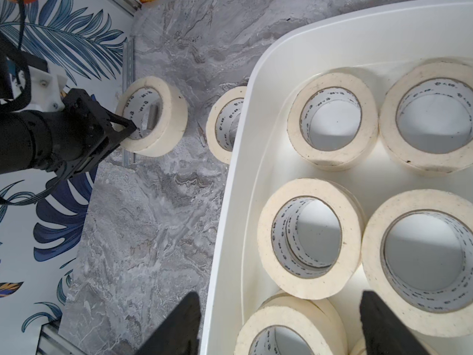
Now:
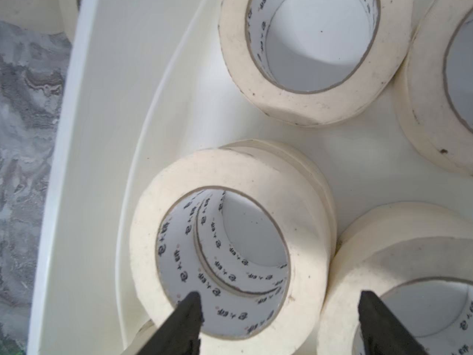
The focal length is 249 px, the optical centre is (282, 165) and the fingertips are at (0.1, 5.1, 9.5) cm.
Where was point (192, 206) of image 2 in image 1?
[284, 218]
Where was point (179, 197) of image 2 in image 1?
[281, 206]
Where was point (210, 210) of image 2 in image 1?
[292, 226]
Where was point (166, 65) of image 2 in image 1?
[262, 152]
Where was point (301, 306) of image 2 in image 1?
[350, 246]
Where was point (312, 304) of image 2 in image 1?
[355, 243]
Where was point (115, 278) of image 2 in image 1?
[239, 276]
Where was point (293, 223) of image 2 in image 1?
[339, 204]
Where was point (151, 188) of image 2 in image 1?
[266, 205]
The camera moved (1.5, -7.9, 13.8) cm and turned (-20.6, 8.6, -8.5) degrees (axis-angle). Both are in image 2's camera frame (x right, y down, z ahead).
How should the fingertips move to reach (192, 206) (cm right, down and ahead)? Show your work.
Same point in image 1: (284, 218)
Lens distortion: small
Without the rotation = (284, 218) rotated by (20.6, -8.6, 8.5) degrees = (245, 125)
Shift in y = 125 - 206 = -81 px
Pixels from centre = 125 - 165 = -40 px
Depth = (focal length * move down - pixels from centre * move ahead) / shift = (249 * (-7.9) - (-40) * 13.8) / (-81) = (-1967.1 - (-552)) / (-81) = -1415.1 / (-81) = 17.5 cm
Right of the camera ~ -6.4 cm
Down from the camera ~ 2.7 cm
From the fingertips = (right, down, depth) - fingertips = (-6.4, 2.7, 17.5) - (0.1, 5.1, 9.5) = (-6.5, -2.4, 8.0) cm
Between the fingers? no
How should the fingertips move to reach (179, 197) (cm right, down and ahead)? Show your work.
Same point in image 1: (281, 206)
Lens distortion: small
Without the rotation = (281, 206) rotated by (20.6, -8.6, 8.5) degrees = (244, 112)
Shift in y = 112 - 197 = -85 px
Pixels from centre = 112 - 165 = -53 px
Depth = (focal length * move down - pixels from centre * move ahead) / shift = (249 * (-7.9) - (-53) * 13.8) / (-85) = (-1967.1 - (-731.4)) / (-85) = -1235.7 / (-85) = 14.5 cm
Right of the camera ~ -6.1 cm
Down from the camera ~ 1.7 cm
From the fingertips = (right, down, depth) - fingertips = (-6.1, 1.7, 14.5) - (0.1, 5.1, 9.5) = (-6.2, -3.4, 5.0) cm
Between the fingers? no
